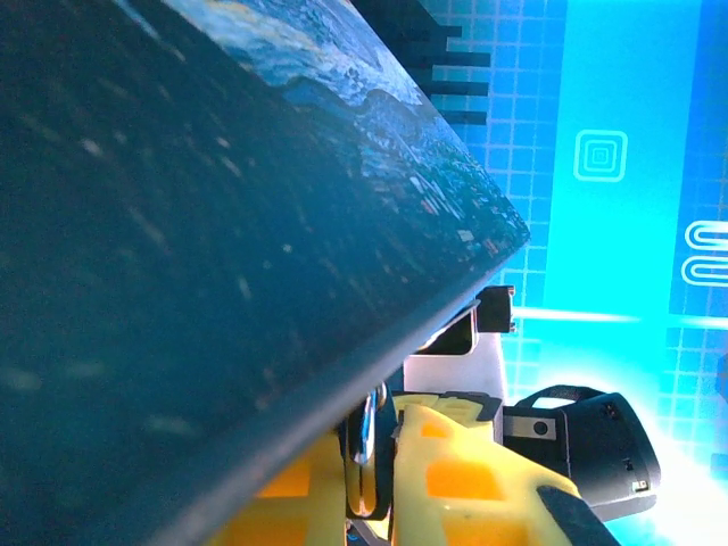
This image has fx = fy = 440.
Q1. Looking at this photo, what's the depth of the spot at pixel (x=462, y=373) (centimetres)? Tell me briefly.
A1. Around 22.2 cm.

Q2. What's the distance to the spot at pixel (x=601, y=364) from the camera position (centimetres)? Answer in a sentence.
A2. The camera is 68.5 cm from the spot at pixel (x=601, y=364).

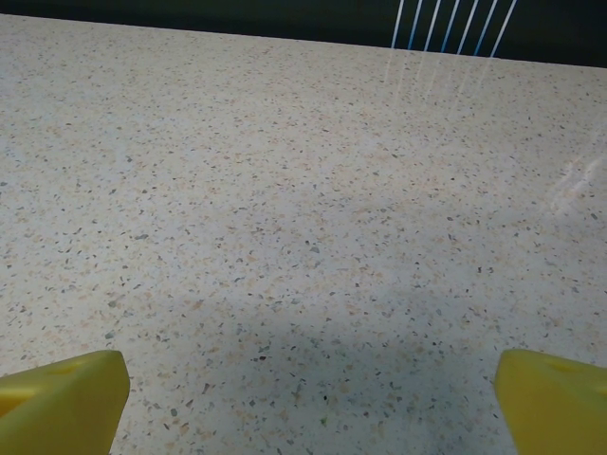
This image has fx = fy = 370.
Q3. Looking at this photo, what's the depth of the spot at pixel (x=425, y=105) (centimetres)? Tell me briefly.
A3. Around 32.3 cm.

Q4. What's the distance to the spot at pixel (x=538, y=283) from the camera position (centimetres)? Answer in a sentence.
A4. The camera is 20.8 cm from the spot at pixel (x=538, y=283).

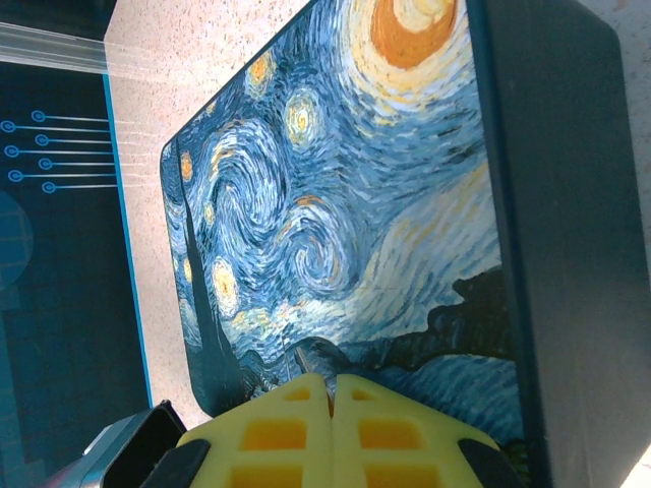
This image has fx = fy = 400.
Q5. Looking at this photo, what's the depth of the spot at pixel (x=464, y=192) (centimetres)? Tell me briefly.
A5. Around 6.6 cm.

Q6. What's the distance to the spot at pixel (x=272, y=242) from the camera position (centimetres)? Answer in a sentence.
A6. The camera is 11.6 cm from the spot at pixel (x=272, y=242).

